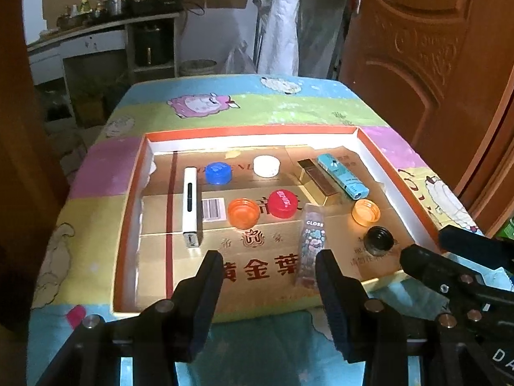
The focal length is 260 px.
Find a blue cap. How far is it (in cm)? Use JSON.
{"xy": [219, 174], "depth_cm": 27.3}
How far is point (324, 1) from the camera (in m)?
1.427
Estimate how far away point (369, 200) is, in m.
0.267
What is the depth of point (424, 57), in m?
0.596
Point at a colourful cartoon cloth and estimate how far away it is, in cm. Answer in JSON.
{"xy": [265, 377], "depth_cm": 14.6}
